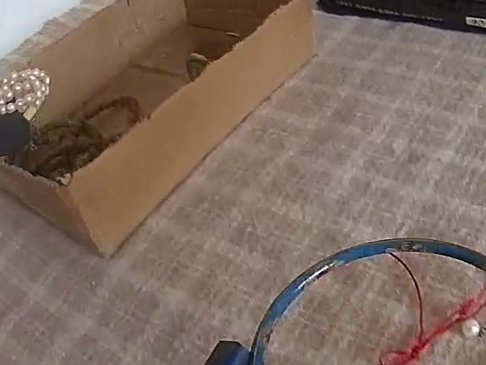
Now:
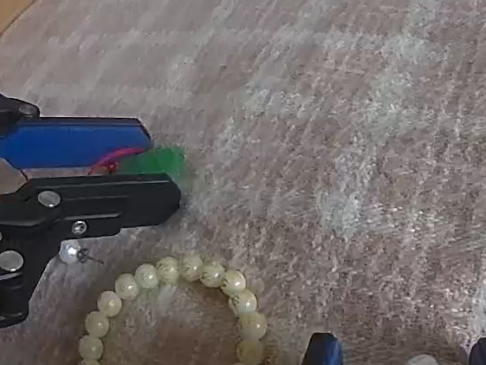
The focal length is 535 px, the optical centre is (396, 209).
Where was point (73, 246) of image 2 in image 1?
[474, 325]
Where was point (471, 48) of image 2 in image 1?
out of view
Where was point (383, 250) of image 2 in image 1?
out of view
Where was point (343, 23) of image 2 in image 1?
out of view
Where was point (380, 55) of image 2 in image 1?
out of view
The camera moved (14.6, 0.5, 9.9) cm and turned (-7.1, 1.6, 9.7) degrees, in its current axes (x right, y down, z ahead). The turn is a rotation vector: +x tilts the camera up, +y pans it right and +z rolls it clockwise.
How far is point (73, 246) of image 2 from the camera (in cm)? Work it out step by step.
Match in image 1: (474, 325)
Lens distortion: too large to triangulate
Depth by eye ≈ 15.7 cm
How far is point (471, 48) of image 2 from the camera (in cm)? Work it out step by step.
Match in image 1: out of view, so can't triangulate
Depth by eye ≈ 19.3 cm
